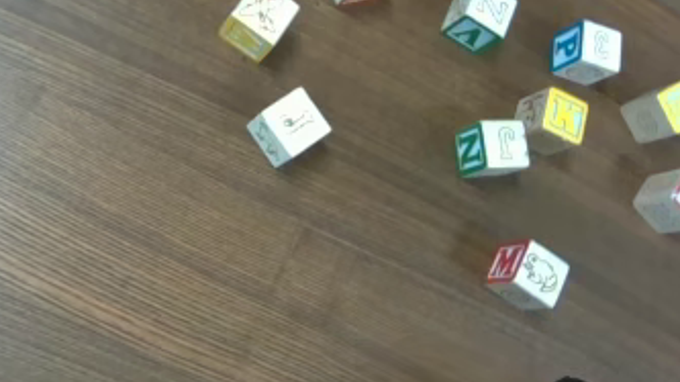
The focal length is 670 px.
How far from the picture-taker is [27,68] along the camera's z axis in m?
0.333

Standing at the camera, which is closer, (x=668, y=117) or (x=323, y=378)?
(x=323, y=378)

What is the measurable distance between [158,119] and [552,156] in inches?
10.33

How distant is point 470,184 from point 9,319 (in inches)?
11.15

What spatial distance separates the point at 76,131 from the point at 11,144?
0.113ft

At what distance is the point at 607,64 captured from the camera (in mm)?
461

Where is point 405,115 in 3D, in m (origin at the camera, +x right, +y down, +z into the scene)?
(0.039, -0.047, 0.426)

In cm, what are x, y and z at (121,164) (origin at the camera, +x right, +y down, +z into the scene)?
(-11.9, -1.4, 34.6)

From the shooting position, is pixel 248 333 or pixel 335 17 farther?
pixel 335 17

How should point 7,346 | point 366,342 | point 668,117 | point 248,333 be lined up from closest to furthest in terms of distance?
point 7,346 → point 248,333 → point 366,342 → point 668,117

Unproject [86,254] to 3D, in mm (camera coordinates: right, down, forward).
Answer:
(-132, 33, 330)

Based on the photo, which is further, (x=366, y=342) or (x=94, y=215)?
(x=366, y=342)

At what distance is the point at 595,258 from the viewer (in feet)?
1.528

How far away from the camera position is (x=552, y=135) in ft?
1.428

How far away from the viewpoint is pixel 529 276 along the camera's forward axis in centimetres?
40.4

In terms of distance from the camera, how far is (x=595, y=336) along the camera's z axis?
0.454 m

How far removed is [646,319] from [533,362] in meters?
0.094

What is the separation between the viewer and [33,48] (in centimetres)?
33.7

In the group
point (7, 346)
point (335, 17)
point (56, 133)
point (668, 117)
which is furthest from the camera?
point (668, 117)

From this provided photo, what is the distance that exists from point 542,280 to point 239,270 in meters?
0.175

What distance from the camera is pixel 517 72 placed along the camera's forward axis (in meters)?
0.469

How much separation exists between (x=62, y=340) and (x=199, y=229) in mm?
92

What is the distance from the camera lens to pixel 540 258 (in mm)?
409
